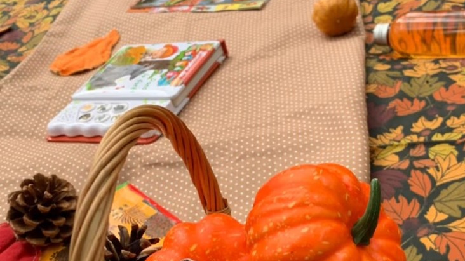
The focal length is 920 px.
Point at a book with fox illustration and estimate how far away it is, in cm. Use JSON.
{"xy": [137, 86], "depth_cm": 100.9}
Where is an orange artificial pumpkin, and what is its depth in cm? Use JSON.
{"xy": [324, 249], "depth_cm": 54.0}
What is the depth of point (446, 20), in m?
0.984
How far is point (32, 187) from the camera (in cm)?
80.9
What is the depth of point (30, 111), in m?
1.071
